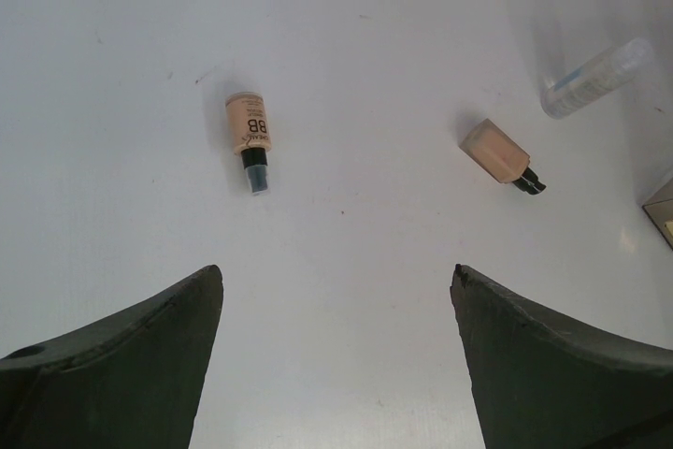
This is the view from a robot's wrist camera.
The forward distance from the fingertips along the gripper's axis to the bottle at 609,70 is 11.6 in.
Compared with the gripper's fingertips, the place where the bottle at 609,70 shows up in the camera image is higher.
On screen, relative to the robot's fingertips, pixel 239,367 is lower.
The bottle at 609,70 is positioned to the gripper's right.
